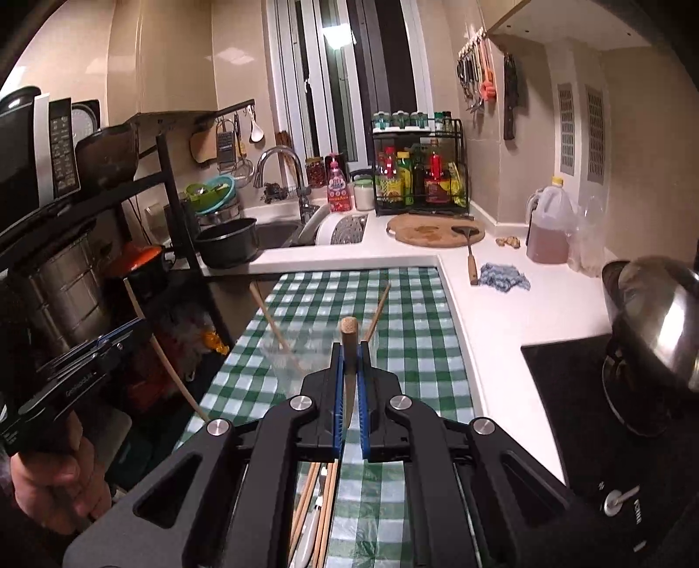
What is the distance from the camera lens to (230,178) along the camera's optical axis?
1.202 meters

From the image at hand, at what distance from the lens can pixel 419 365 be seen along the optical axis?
472mm

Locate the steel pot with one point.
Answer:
[655, 323]

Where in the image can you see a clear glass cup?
(291, 358)

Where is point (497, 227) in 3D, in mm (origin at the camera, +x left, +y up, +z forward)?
(-486, 190, 770)

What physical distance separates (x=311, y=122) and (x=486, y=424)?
1462 mm

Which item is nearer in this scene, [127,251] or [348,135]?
[127,251]

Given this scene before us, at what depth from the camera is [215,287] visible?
923mm

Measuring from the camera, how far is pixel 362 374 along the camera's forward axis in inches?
3.86

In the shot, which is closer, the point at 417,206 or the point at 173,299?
the point at 173,299

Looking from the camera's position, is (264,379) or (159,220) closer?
(264,379)

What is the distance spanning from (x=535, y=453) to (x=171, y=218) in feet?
4.243

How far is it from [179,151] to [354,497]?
158.1 cm

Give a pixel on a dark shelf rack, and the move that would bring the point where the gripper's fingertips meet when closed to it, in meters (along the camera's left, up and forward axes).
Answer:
(168,178), offset (0.584, 0.381, 0.541)

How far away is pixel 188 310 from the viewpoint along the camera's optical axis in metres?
0.950

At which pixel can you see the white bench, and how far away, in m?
[494, 296], 0.533 m

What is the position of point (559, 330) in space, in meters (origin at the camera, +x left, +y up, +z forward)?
(-0.414, -0.088, 0.404)

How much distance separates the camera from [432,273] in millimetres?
755

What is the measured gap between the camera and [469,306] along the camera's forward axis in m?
0.516

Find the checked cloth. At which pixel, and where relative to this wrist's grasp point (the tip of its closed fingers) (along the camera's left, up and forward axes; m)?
(406, 332), offset (-0.120, -0.062, 0.424)

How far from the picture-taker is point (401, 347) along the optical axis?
51.9cm

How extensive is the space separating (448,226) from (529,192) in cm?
31.8
